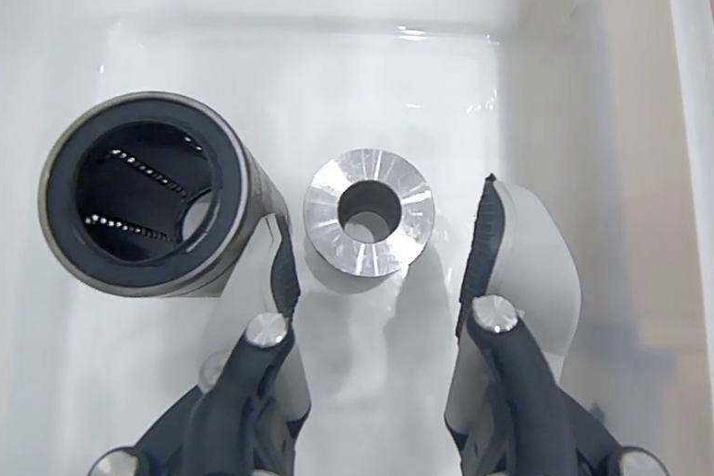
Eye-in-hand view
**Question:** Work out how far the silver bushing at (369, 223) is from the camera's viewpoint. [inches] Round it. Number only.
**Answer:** 6

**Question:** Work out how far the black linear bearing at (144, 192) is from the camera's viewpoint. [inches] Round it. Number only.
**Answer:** 5

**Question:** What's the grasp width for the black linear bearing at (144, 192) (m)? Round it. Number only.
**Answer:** 0.05

